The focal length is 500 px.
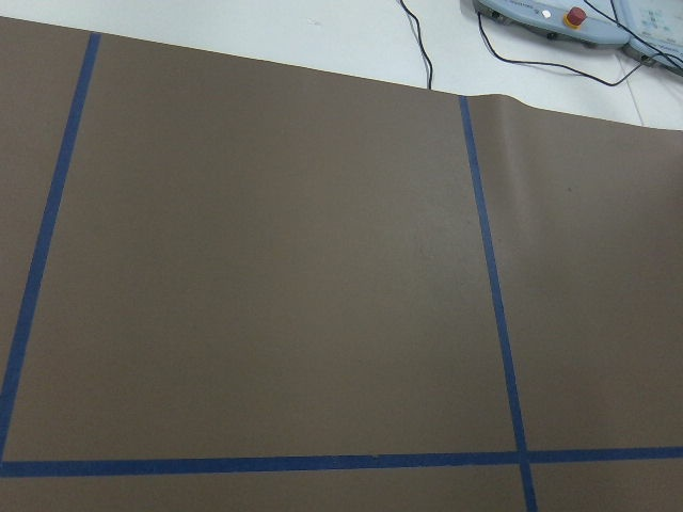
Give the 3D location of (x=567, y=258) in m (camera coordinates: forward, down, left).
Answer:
(0.525, 0.000, -0.238)

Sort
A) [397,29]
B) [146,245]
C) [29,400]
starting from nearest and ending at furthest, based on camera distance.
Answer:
[29,400] → [146,245] → [397,29]

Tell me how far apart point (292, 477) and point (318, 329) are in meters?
0.117

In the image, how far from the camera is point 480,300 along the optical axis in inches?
18.78

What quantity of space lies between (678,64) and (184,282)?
37.13 inches

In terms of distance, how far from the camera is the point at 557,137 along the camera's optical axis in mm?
598

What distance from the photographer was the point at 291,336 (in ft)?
1.358

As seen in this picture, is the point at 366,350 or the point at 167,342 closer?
the point at 167,342

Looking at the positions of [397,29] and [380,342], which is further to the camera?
[397,29]

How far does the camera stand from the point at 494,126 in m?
0.577

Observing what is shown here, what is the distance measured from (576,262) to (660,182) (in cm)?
19.6

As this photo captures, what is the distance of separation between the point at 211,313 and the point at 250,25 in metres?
0.463

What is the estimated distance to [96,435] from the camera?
1.143ft

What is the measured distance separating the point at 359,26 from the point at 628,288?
1.702 feet

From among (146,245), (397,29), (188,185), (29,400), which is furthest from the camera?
(397,29)

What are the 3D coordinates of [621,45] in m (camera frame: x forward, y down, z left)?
(0.873, -0.378, -0.494)

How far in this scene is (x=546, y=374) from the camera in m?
0.462

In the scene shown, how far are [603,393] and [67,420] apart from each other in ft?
1.502

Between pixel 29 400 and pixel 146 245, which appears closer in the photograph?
pixel 29 400

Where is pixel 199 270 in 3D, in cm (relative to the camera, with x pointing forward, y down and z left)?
(41.7, 1.0, 12.0)

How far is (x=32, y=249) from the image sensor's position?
15.30 inches

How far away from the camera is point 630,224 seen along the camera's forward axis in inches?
22.46

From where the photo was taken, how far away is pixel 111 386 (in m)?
0.364
